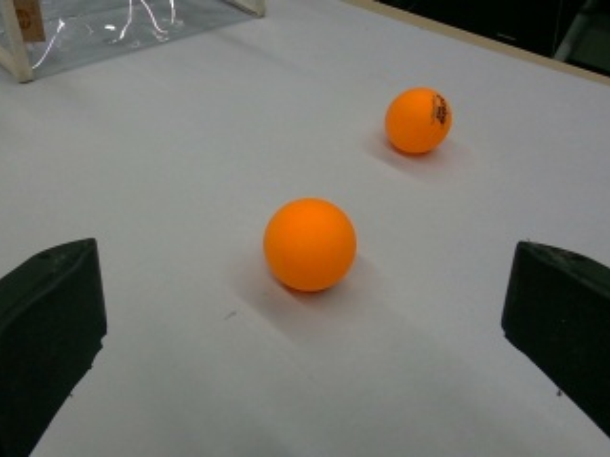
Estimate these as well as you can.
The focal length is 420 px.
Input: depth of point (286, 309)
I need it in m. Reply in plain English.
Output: Point (286, 309) has a depth from the camera of 0.182 metres.
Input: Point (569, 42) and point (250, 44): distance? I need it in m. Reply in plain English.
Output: distance from point (569, 42) to point (250, 44) is roughly 1.454 metres
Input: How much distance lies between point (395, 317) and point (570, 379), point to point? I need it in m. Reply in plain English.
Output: The vector from point (395, 317) to point (570, 379) has a length of 0.106 metres.
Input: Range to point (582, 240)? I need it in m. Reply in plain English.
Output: Point (582, 240) lies at roughly 0.234 metres from the camera.
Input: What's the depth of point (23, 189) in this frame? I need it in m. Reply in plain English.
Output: From the look of it, point (23, 189) is 0.214 metres from the camera.
